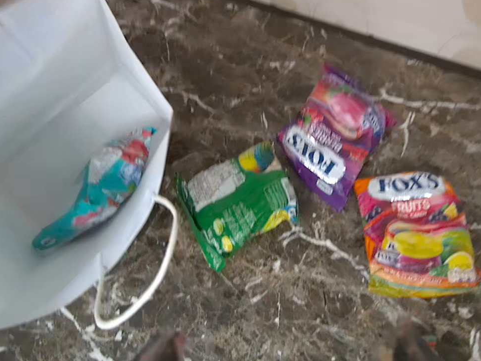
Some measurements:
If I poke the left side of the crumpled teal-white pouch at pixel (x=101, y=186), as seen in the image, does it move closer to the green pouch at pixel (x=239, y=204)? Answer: yes
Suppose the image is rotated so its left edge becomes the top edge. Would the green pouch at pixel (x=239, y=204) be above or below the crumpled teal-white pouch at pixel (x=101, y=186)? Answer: below
